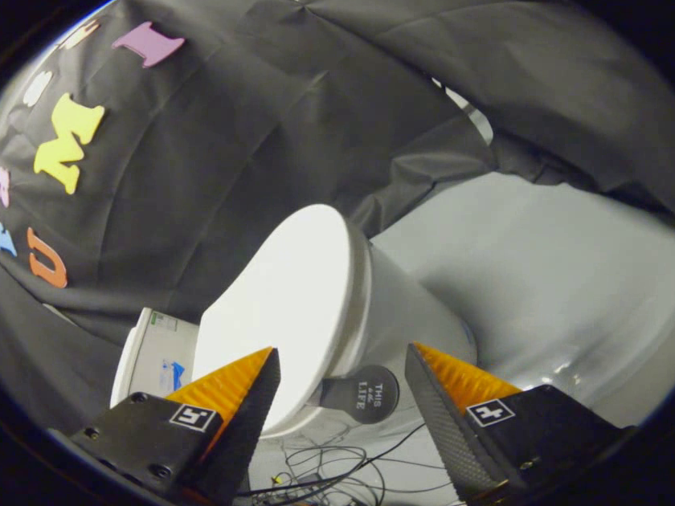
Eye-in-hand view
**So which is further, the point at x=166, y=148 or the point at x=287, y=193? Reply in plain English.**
The point at x=287, y=193 sits farther back.

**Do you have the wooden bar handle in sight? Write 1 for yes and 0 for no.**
0

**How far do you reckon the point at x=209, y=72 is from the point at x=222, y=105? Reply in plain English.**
I get 16.0 cm.

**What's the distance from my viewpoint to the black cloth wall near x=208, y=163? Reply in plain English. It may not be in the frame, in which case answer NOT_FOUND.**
Depth: 77.5 cm.

